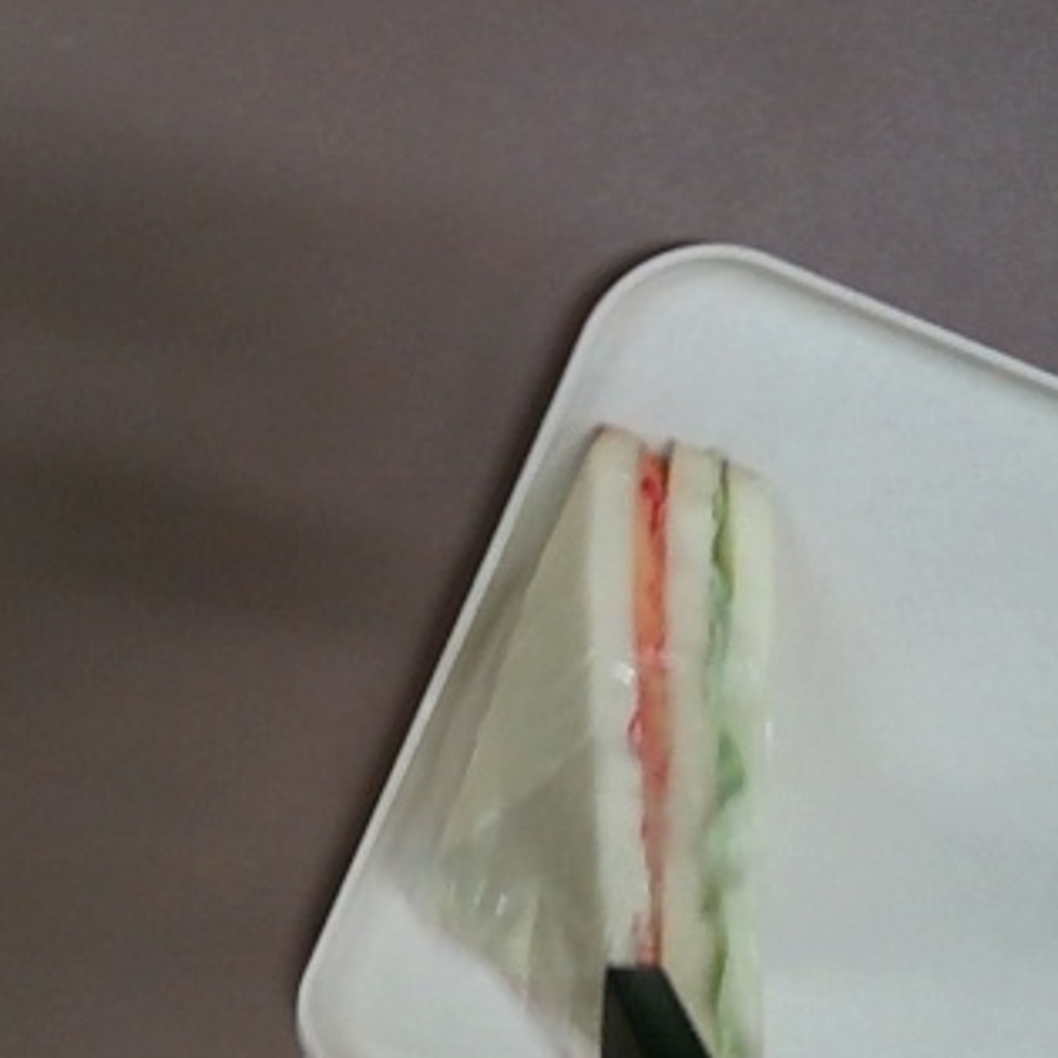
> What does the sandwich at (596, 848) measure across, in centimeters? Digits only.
7.6
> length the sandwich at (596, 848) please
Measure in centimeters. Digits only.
15.5
